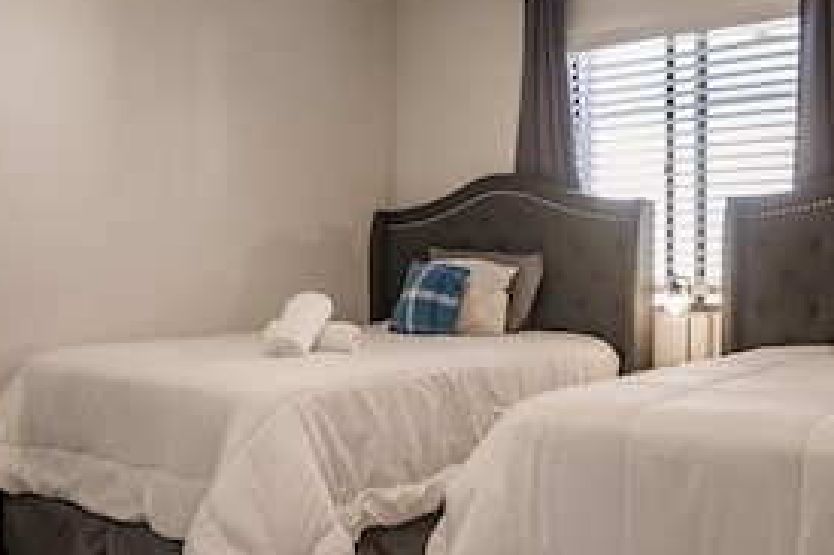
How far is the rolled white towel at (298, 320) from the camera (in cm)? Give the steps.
Endpoints: (316, 291), (280, 356)
True span ≈ 25.7 cm
Span in the image = sqrt((316 - 280)^2 + (356 - 291)^2) = 74 px
Focal length ≈ 920 px
Distance = focal length * true span / span in the image = 920 * 25.7 / 74 = 319.5 cm
